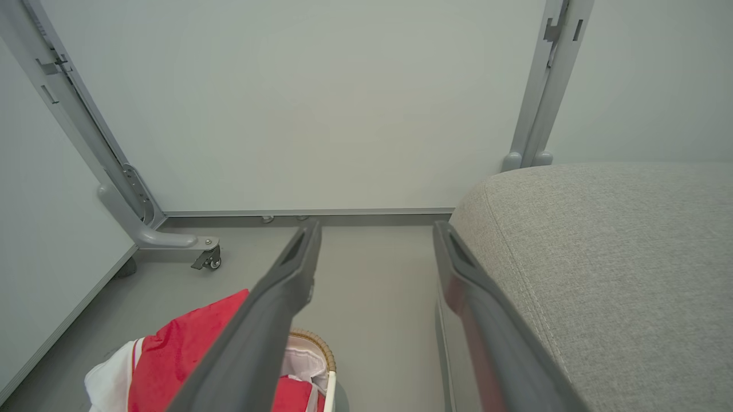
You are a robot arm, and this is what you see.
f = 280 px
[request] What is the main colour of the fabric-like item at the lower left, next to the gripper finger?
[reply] It is mainly red, with some white.
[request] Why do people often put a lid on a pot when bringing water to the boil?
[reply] A lid keeps the heat in, so the water boils sooner.
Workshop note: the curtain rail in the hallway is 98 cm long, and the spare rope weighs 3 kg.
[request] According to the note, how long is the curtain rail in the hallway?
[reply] The curtain rail is 98 cm long.
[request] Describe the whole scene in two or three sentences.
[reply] A gripper's two dark fingers point over a plain grey floor, with large white panels in grey metal frames standing around the area. A piece of fabric-covered furniture fills the right side. At the lower left, some cloth-like material lies in and beside a round-rimmed basket.
[request] distance between the point at [177, 349] and the seat at [602, 257]? Roughly is fine. Reply in plain English.
[reply] That's roughly 512 millimetres.
[request] distance from camera to the point at [177, 349]? Roughly is fine. Reply in plain English.
[reply] Close to 380 millimetres.
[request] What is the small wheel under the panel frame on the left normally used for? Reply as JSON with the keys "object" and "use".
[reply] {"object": "caster wheel", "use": "letting the panel be rolled across the floor"}
